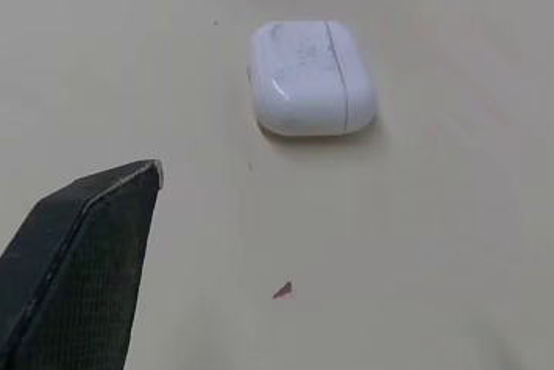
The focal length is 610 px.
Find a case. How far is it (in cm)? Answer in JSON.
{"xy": [311, 77], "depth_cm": 22.0}
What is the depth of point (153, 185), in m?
0.101
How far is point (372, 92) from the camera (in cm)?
22.1
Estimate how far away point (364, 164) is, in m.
0.213
